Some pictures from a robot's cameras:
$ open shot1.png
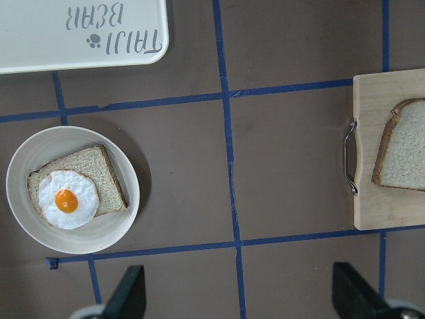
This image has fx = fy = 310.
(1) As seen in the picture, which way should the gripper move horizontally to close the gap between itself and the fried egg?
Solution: left
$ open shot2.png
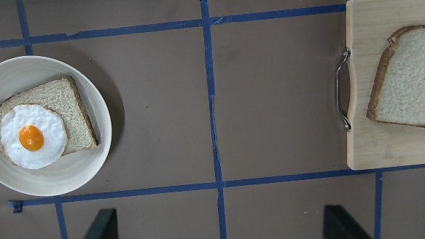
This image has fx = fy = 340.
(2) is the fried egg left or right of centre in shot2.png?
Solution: left
